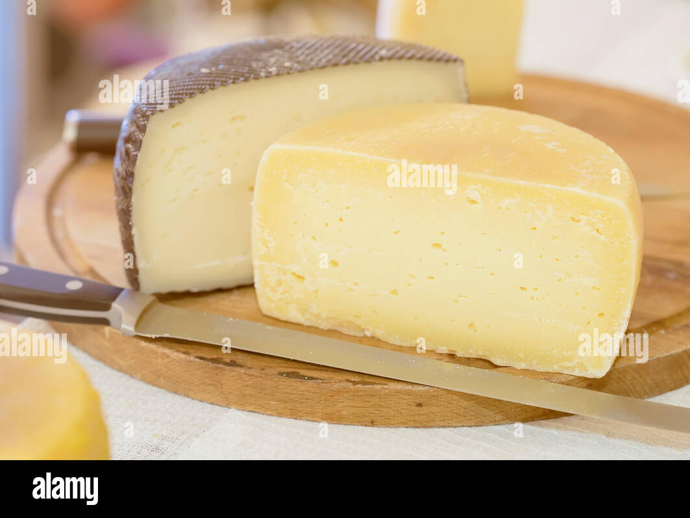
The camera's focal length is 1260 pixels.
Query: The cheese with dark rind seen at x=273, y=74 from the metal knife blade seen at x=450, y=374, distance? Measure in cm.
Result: 14.5 centimetres
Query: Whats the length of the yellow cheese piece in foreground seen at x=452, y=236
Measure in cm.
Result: 15.1 centimetres
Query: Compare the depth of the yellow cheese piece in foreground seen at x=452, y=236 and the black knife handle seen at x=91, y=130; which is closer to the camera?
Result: The yellow cheese piece in foreground
